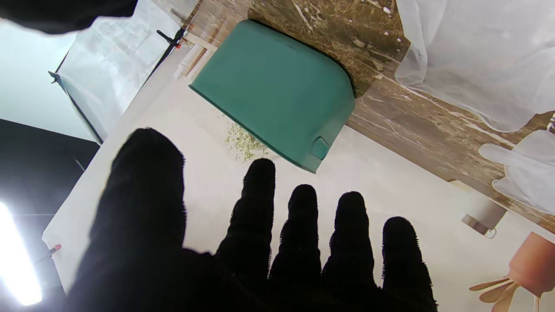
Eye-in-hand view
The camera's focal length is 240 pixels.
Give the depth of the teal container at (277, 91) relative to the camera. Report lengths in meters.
0.323 m.
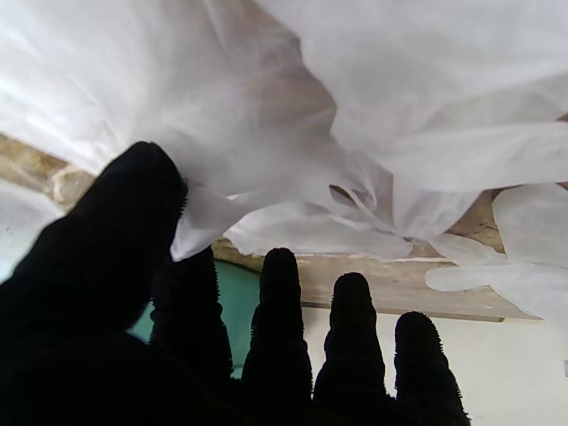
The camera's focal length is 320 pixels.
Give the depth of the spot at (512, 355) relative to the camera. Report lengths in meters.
0.444 m.
